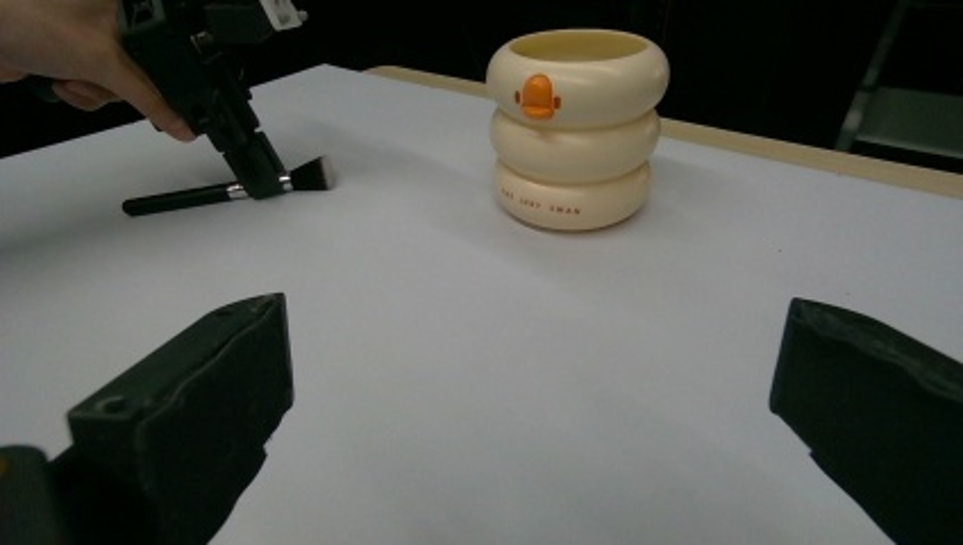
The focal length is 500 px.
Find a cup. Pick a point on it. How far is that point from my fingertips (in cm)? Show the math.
Where the fingertips would meet: pixel (520, 301), depth ≈ 11.2 cm
Cup: pixel (575, 80), depth ≈ 24.6 cm
Forward = object depth − fingertip depth = 24.6 − 11.2 = 13.4 cm
Right of the fingertips ≈ 3.9 cm
Down from the fingertips ≈ -10.2 cm
Straight-line distance = √(forward² + right² + down²) = √(13.4² + 3.9² + (-10.2)²) = 17.3 cm
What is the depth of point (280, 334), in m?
0.08
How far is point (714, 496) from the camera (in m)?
0.17
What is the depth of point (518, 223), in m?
0.32
